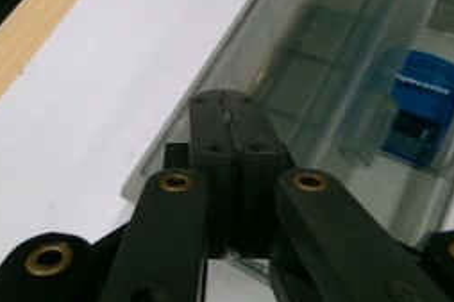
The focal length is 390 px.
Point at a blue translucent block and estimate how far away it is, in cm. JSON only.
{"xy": [428, 92], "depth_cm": 21.1}
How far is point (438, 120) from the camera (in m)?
0.20
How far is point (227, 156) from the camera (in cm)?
8.5
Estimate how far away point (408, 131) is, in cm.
20.4
